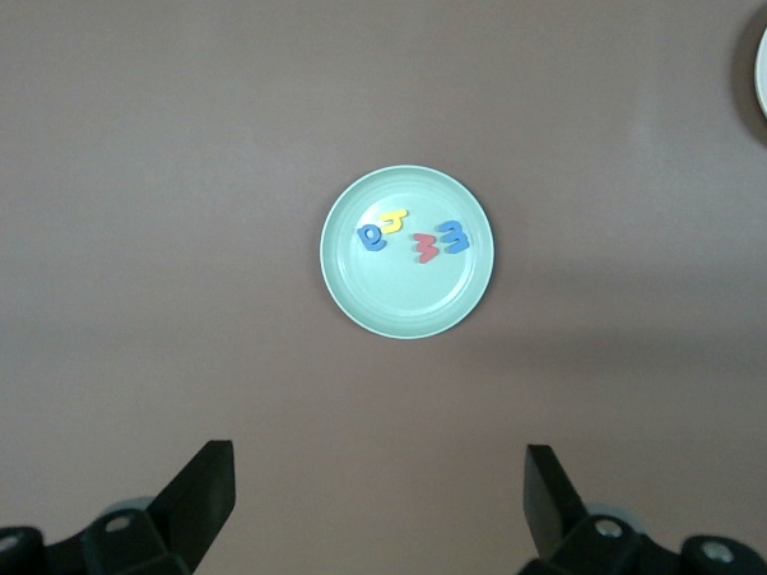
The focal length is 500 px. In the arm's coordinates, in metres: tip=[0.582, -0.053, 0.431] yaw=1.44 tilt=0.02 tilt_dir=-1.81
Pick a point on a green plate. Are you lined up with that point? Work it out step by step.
Green plate: at (403, 290)
Spot straight below the gripper: (410, 303)
Offset right in the picture ≈ -0.008 m
Offset up in the picture ≈ 0.016 m
Picture right, in the arm's axes = (cos(yaw), sin(yaw)) = (cos(1.44), sin(1.44)) = (0.130, 0.991)
Picture up, in the arm's axes = (-sin(yaw), cos(yaw)) = (-0.991, 0.130)
Move = offset right · picture right + offset up · picture up = -0.008 · (0.130, 0.991) + 0.016 · (-0.991, 0.130) = (-0.017, -0.006) m
New position = tip + move = (0.582, -0.053) + (-0.017, -0.006) = (0.565, -0.059) m
Distance to move = √((-0.017)² + (-0.006)²) = 0.018 m
Lined up (within 0.02 m)? 0.018 < 0.02, so yes
